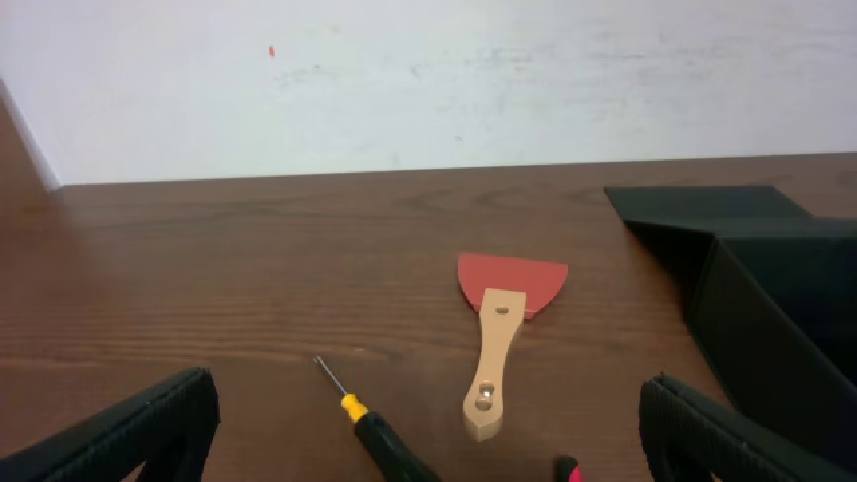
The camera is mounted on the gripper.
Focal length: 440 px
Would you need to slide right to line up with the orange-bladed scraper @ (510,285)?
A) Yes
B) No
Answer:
A)
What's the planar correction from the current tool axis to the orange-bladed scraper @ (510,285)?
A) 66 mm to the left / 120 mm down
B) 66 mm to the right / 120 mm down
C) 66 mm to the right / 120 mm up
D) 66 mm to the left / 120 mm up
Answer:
B)
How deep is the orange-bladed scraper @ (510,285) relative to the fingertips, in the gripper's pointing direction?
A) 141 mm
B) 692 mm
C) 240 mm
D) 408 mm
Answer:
C)
